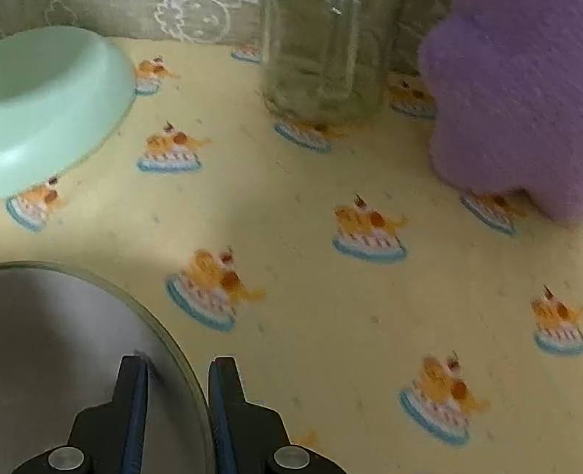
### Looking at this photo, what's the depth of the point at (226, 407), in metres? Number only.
0.093

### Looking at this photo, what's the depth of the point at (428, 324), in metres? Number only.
0.199

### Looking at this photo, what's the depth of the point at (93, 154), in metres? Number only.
0.239

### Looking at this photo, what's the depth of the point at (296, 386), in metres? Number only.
0.178

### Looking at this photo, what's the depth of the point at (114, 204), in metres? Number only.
0.220

